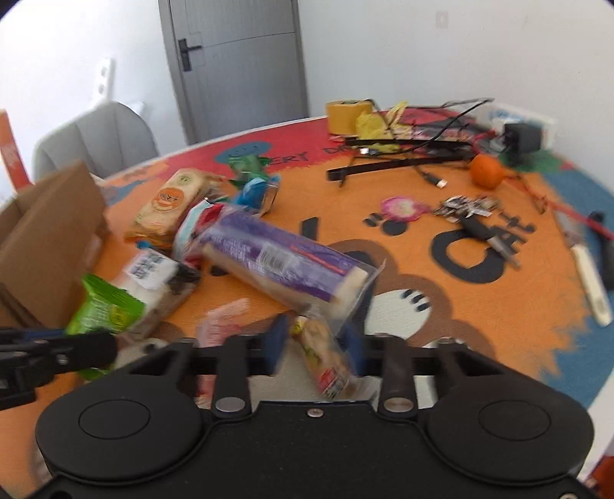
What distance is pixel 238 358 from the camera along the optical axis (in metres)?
0.08

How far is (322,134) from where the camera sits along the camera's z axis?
0.47m

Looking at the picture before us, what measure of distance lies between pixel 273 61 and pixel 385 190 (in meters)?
1.81

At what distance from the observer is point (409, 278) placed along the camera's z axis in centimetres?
20.2

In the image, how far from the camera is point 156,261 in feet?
0.64

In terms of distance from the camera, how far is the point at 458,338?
0.521 feet

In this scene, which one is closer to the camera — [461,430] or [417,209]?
[461,430]

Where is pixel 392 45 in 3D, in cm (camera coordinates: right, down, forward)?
(27.0, -73.0, 78.6)

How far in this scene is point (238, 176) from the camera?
30.4 cm

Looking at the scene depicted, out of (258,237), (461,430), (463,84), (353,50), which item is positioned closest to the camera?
(461,430)

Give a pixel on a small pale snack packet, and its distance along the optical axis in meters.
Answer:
(326, 355), 0.121 meters

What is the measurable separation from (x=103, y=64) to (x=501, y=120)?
2.07 m

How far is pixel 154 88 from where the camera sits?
1415mm

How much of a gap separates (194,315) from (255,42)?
6.352ft

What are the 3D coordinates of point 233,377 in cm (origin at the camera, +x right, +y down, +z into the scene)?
(-2.1, 3.2, 6.7)

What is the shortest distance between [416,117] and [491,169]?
0.33m

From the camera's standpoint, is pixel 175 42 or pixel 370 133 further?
pixel 175 42

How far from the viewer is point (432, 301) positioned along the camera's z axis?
0.18 m
